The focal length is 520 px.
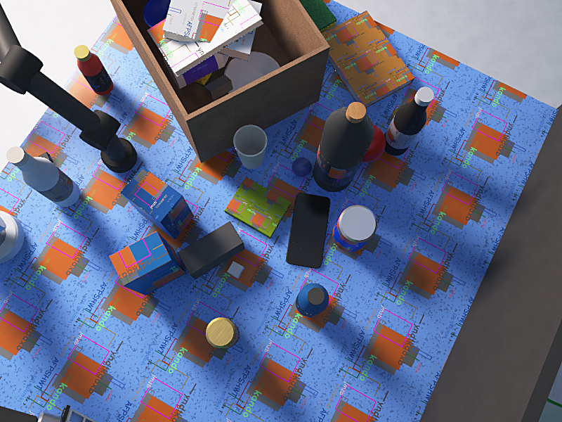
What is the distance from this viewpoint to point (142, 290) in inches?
39.57

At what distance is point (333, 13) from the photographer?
124.0cm

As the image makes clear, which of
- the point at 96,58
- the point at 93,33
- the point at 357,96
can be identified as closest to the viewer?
the point at 96,58

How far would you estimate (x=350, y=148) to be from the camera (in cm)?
89.5

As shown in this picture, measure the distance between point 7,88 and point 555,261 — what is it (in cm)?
184.2

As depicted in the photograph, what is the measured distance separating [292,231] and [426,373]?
389 mm

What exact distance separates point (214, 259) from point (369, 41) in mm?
611

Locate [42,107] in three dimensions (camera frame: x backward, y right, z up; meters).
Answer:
(-1.864, -0.850, 0.367)

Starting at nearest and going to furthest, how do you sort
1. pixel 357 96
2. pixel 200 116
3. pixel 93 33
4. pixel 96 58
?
pixel 200 116 < pixel 96 58 < pixel 357 96 < pixel 93 33

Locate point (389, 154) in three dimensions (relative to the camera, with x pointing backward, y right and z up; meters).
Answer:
(-1.154, 0.239, 0.125)

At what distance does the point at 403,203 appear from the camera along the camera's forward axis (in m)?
1.126

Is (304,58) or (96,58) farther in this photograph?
(96,58)

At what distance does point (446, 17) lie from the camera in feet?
6.562

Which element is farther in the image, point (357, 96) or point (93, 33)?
point (93, 33)

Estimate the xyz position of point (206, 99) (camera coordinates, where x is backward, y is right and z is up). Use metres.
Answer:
(-1.172, -0.166, 0.250)

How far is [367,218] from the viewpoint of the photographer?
1.002 metres

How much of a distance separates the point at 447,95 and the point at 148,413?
36.56 inches

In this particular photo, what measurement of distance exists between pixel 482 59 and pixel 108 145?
1.518 m

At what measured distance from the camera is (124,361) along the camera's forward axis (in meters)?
1.030

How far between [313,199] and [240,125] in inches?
8.59

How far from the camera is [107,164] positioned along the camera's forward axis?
3.592ft

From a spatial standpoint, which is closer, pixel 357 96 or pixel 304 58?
pixel 304 58

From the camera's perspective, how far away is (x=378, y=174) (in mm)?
1142
